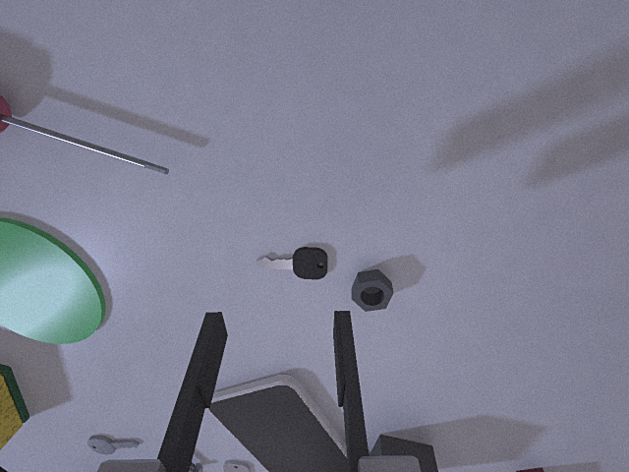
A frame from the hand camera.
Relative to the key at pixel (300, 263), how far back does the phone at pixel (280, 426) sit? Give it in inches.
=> approx. 2.5 inches
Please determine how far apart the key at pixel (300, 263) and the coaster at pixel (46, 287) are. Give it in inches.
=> approx. 6.3 inches
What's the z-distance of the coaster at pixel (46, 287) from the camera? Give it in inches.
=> approx. 7.7 inches
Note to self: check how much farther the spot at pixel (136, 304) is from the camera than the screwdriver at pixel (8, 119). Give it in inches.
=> approx. 2.4 inches
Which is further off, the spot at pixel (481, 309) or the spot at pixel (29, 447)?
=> the spot at pixel (29, 447)
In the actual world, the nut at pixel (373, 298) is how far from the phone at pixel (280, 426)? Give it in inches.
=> approx. 5.2 inches
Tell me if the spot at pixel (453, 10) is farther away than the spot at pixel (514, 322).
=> no
